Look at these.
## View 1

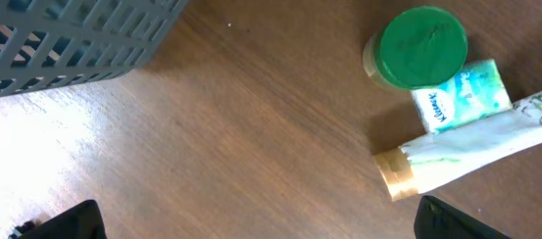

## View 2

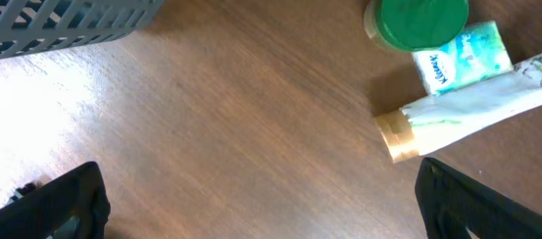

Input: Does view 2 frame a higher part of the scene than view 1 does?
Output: No.
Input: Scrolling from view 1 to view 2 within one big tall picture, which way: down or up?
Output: Down.
